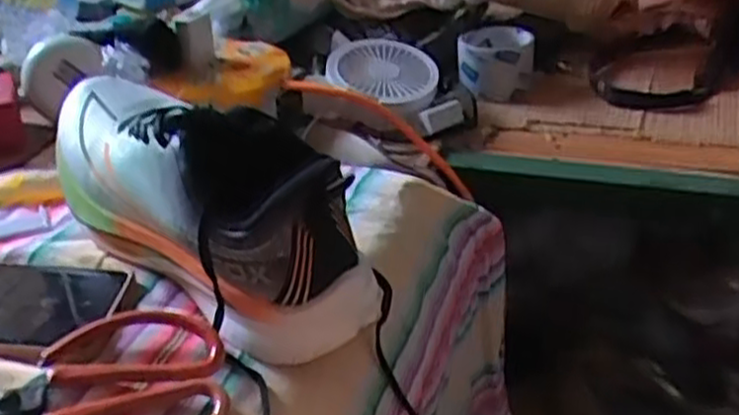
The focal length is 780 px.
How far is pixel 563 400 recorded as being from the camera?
0.994 m

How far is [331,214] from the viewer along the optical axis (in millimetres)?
451

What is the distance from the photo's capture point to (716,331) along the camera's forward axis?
1078 mm

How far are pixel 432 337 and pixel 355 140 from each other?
0.816 ft

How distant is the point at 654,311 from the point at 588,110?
363 millimetres

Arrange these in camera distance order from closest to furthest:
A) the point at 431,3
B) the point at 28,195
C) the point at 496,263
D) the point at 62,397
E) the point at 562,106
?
the point at 62,397, the point at 28,195, the point at 496,263, the point at 562,106, the point at 431,3

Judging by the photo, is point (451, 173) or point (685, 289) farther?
point (685, 289)

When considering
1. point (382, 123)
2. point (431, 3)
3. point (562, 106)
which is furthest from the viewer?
point (431, 3)

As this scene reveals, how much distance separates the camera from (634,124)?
2.839ft

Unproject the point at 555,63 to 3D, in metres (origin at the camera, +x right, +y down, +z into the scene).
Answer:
(0.234, -0.181, 0.977)

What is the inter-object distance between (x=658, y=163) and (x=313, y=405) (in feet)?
1.526

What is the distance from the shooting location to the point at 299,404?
45.0cm

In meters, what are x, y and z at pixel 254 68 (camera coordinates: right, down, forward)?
(-0.120, -0.144, 0.806)

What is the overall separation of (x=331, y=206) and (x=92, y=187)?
179 mm

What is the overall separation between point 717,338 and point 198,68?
2.600 ft

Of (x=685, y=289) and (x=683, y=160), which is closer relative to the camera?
(x=683, y=160)

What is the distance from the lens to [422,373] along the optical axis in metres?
0.559

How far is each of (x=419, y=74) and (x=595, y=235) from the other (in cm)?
38.7

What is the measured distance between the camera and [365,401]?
485 mm

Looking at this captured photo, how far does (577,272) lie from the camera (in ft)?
3.669

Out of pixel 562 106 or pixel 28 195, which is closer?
pixel 28 195

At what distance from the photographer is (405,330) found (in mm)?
555

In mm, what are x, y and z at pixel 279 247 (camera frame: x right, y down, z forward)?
(-50, 22, 429)
